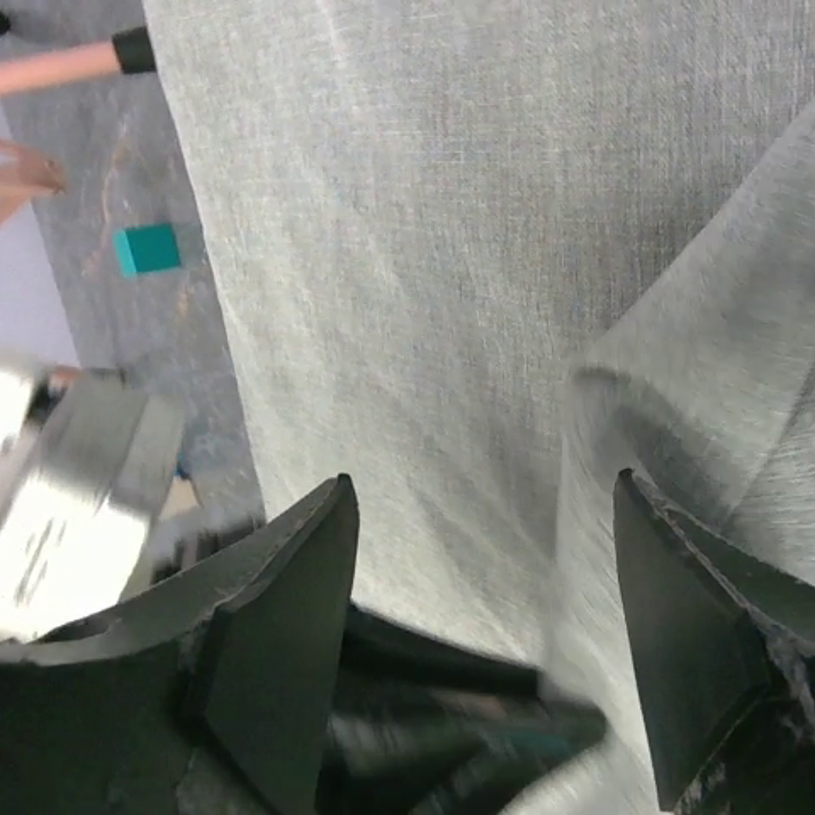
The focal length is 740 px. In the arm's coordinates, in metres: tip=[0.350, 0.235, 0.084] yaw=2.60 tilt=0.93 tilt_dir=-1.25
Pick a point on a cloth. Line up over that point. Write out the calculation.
Cloth: pixel (768, 250)
Going straight down, the gripper lands at: (676, 410)
Error right in the image ≈ 0.021 m
Error up in the image ≈ 0.045 m
Image right, in the arm's axes = (cos(yaw), sin(yaw)) = (cos(2.60), sin(2.60)) = (-0.857, 0.516)
Image up, in the arm's axes = (-sin(yaw), cos(yaw)) = (-0.516, -0.857)
Move = error right * image right + error up * image up = 0.021 * (-0.857, 0.516) + 0.045 * (-0.516, -0.857) = (-0.041, -0.028) m
Goal = tip + move = (0.350, 0.235) + (-0.041, -0.028) = (0.309, 0.207) m
Distance to move = sqrt((-0.041)^2 + (-0.028)^2) = 0.050 m
Lined up to begin with (within 0.02 m)? 0.050 >= 0.02, so no
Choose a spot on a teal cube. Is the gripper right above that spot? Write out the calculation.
Teal cube: pixel (148, 253)
Going straight down, the gripper lands at: (676, 410)
Error right in the image ≈ -0.328 m
Error up in the image ≈ 0.012 m
Image right, in the arm's axes = (cos(yaw), sin(yaw)) = (cos(2.60), sin(2.60)) = (-0.857, 0.516)
Image up, in the arm's axes = (-sin(yaw), cos(yaw)) = (-0.516, -0.857)
Move = error right * image right + error up * image up = -0.328 * (-0.857, 0.516) + 0.012 * (-0.516, -0.857) = (0.275, -0.180) m
Goal = tip + move = (0.350, 0.235) + (0.275, -0.180) = (0.625, 0.055) m
Distance to move = sqrt(0.275^2 + (-0.180)^2) = 0.329 m
Lined up (within 0.02 m)? 0.329 >= 0.02, so no
